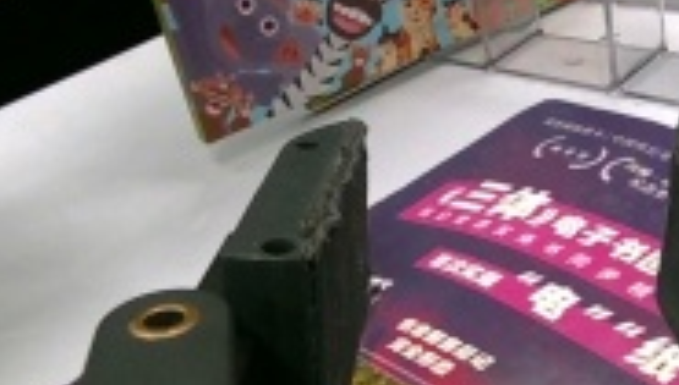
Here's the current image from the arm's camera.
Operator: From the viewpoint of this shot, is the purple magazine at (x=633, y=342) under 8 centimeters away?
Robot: No.
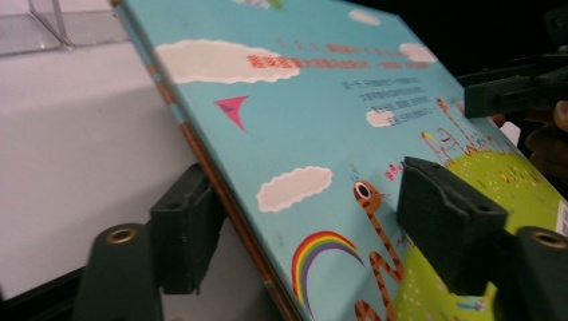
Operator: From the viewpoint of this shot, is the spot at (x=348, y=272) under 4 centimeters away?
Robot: No.
